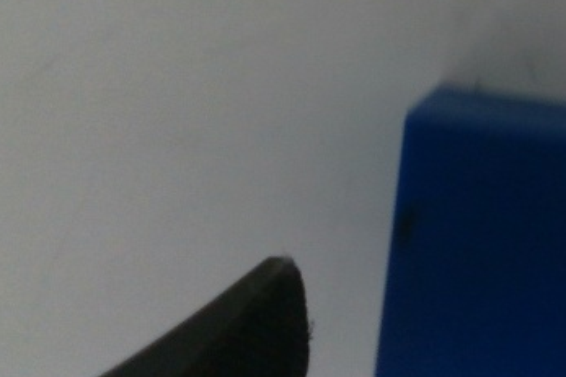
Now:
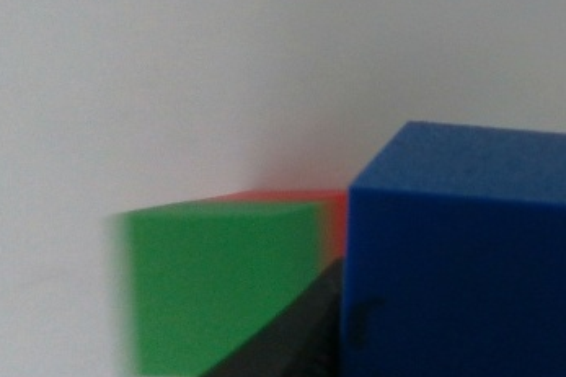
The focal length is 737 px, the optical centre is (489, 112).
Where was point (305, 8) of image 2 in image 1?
out of view
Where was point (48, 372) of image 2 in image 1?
out of view
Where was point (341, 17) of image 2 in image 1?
out of view
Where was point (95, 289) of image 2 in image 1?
out of view
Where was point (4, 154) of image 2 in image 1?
out of view
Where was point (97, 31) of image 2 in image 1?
out of view
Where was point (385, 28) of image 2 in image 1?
out of view
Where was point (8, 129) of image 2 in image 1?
out of view
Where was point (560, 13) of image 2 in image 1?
out of view
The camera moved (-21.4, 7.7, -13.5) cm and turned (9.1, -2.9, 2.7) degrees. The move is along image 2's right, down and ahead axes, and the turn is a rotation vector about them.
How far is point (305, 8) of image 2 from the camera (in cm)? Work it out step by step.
Match in image 1: out of view, so can't triangulate
Depth ≈ 31.7 cm
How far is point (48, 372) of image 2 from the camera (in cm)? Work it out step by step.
Match in image 1: out of view, so can't triangulate
Depth ≈ 32.1 cm
